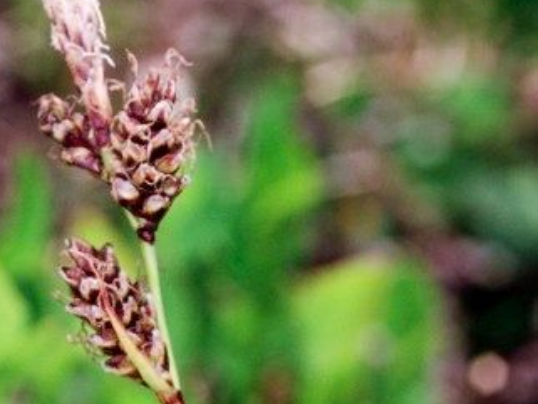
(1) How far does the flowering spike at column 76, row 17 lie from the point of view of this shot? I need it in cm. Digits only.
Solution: 12.7
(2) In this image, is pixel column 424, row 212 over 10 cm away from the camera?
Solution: Yes
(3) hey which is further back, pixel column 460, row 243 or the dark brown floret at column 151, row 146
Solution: pixel column 460, row 243
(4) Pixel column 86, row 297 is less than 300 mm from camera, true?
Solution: Yes
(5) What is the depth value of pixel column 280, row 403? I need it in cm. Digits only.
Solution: 18.6
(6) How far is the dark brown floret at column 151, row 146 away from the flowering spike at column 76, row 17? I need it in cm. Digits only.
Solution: 0.9
